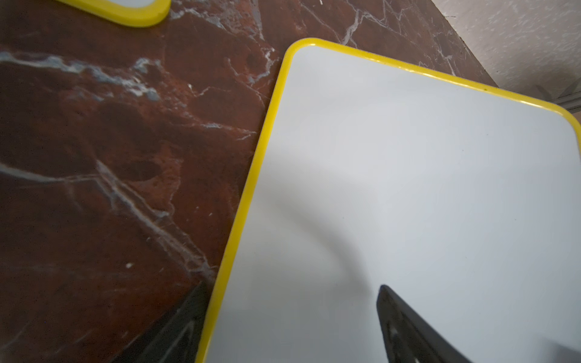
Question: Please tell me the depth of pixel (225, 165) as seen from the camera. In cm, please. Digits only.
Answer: 11.3

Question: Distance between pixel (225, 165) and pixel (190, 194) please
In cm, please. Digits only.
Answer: 2.3

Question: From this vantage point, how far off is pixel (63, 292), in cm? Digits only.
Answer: 7.5

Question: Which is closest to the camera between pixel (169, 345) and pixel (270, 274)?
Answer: pixel (169, 345)

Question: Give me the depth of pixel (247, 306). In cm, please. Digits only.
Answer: 10.2

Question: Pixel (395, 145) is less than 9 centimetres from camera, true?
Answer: no

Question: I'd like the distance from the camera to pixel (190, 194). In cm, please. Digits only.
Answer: 10.2

